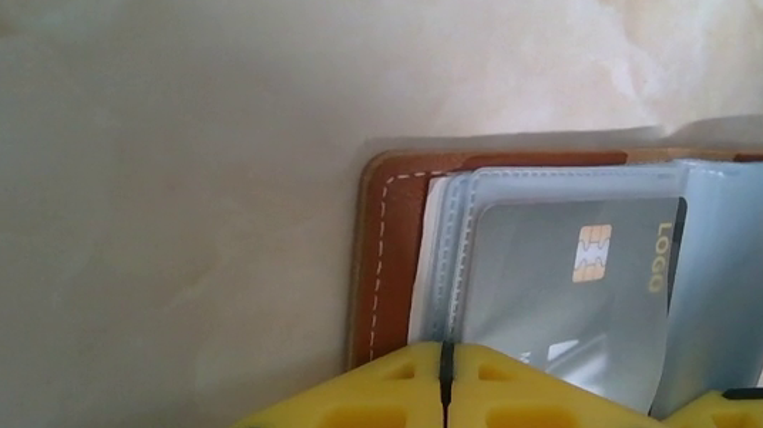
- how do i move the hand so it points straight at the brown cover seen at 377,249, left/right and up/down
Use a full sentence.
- The alignment correction needed for the brown cover seen at 377,249 in the gripper's frame is 0.4 inches left and 1.0 inches up.
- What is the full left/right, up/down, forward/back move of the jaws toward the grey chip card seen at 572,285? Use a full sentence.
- In gripper coordinates, the offset from the fingertips to the grey chip card seen at 572,285 is 1.0 inches right, 0.2 inches up and 0.7 inches forward.
